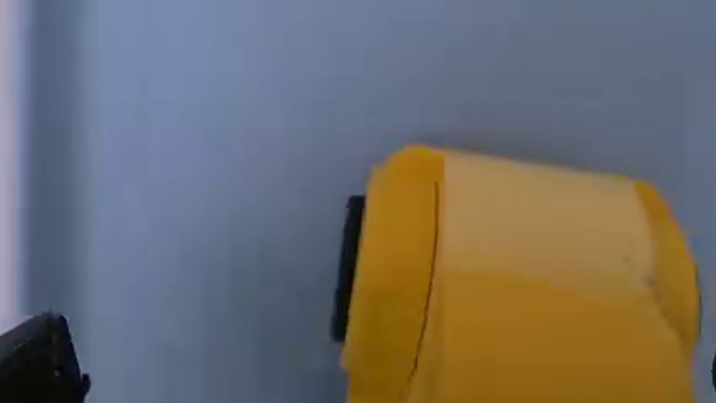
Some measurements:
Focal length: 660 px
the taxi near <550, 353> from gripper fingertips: 2 cm
